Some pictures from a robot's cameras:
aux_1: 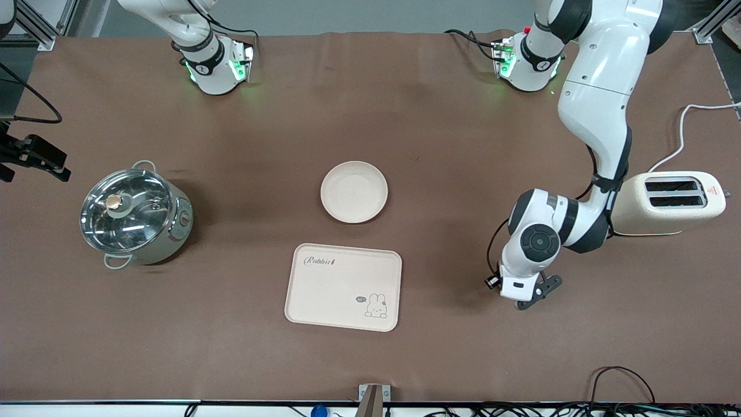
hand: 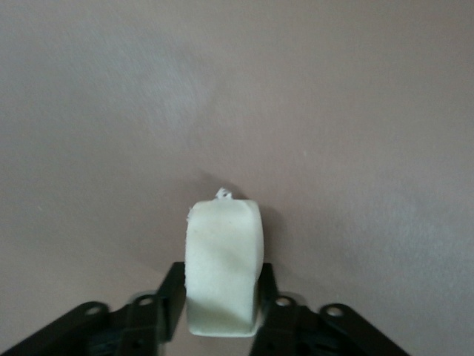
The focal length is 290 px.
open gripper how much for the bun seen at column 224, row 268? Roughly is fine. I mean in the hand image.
37 millimeters, roughly.
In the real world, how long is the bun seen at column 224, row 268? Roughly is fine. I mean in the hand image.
Around 74 millimeters, longest side.
